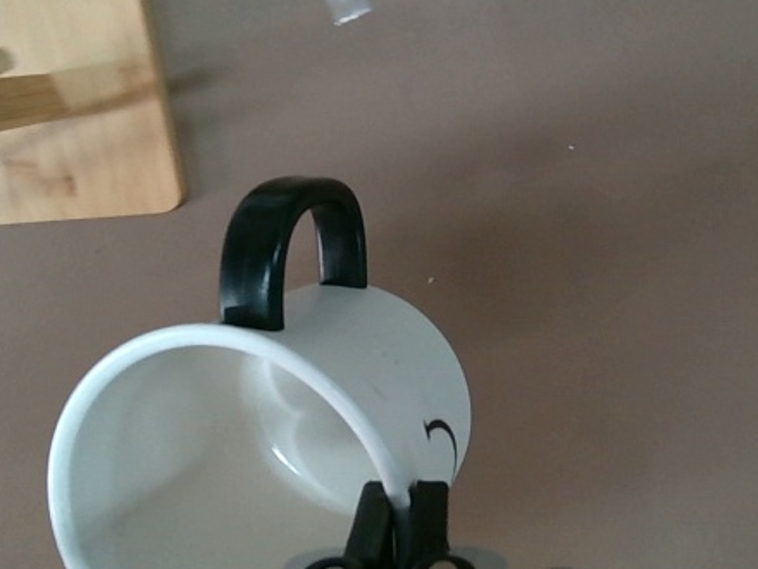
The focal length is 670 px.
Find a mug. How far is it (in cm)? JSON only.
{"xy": [219, 449], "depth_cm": 20.2}
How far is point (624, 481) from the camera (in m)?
0.526
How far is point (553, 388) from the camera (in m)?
0.500
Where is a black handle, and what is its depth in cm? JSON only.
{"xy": [264, 218], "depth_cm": 15.0}
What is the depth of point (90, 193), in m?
0.447
